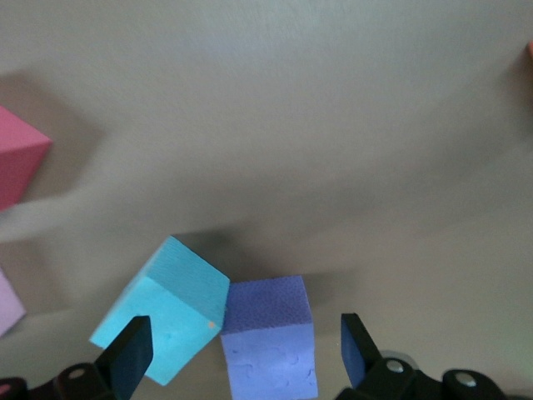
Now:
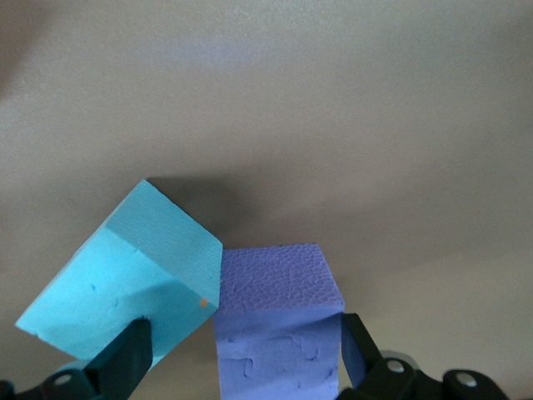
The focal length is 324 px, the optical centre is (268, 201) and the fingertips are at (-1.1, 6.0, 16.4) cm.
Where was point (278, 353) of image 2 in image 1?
[270, 360]
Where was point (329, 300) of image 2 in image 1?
[302, 320]
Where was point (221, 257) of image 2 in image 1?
[228, 290]
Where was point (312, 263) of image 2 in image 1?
[294, 292]
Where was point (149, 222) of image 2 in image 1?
[174, 269]
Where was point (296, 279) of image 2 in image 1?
[280, 305]
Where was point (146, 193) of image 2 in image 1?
[171, 246]
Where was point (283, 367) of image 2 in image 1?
[274, 370]
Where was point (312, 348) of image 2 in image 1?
[294, 356]
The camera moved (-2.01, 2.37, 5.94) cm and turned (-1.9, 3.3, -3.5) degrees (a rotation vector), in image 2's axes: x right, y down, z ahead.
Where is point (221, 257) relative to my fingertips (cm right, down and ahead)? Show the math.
In image 1: (228, 290)
Lens distortion: small
With the camera's turn undone = (228, 290) rotated by (1.9, -3.3, 3.5) degrees = (204, 276)
Shift in y = 276 - 257 = 19 px
Pixels from centre = 276 - 201 = 75 px
Depth = (focal length * move down - pixels from centre * move ahead) / shift = (324 * 2.37 - 75 * 5.94) / 19 = (767.88 - 445.5) / 19 = 322.38 / 19 = 17.0 cm
Right of the camera = (x - centre x) * depth / focal length = (221 - 268) * 17.0 / 324 = -2.5 cm
Down from the camera = (y - centre y) * depth / focal length = (257 - 201) * 17.0 / 324 = 2.9 cm
Offset = (right, down, depth) - fingertips = (-2.5, 2.9, 17.0) - (-1.1, 6.0, 16.4) = (-1.4, -3.1, 0.6) cm
Between the fingers? no
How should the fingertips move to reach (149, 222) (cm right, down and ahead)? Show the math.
In image 1: (174, 269)
Lens distortion: small
With the camera's turn undone = (174, 269) rotated by (1.9, -3.3, 3.5) degrees = (150, 253)
Shift in y = 253 - 222 = 31 px
Pixels from centre = 253 - 201 = 52 px
Depth = (focal length * move down - pixels from centre * move ahead) / shift = (324 * 2.37 - 52 * 5.94) / 31 = (767.88 - 308.88) / 31 = 459 / 31 = 14.8 cm
Right of the camera = (x - centre x) * depth / focal length = (149 - 268) * 14.8 / 324 = -5.4 cm
Down from the camera = (y - centre y) * depth / focal length = (222 - 201) * 14.8 / 324 = 1.0 cm
Offset = (right, down, depth) - fingertips = (-5.4, 1.0, 14.8) - (-1.1, 6.0, 16.4) = (-4.3, -5.0, -1.6) cm
Between the fingers? no
